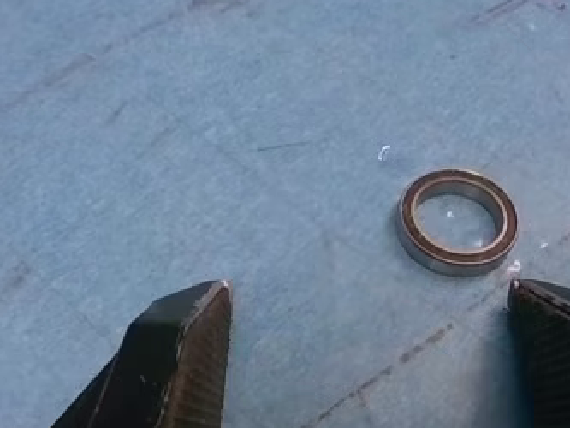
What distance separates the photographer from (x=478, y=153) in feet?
0.409

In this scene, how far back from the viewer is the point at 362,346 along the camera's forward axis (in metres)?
0.101

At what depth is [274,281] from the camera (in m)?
0.108

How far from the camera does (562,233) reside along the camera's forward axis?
113 mm

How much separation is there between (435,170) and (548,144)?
0.077 feet

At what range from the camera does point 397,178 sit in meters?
0.121

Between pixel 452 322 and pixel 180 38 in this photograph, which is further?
pixel 180 38

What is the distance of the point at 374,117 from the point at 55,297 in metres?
0.066

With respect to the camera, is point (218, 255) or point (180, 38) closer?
point (218, 255)

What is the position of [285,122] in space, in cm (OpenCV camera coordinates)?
(0.0, -1.7, 13.0)

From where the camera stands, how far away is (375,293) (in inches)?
4.18

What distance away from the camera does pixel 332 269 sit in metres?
0.109

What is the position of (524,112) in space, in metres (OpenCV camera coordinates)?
(0.047, -0.020, 0.132)

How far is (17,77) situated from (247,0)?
52mm

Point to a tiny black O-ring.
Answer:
(457, 219)

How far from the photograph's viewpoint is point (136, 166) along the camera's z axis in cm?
12.4

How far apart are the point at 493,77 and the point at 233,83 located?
2.09 inches

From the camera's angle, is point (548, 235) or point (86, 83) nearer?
point (548, 235)
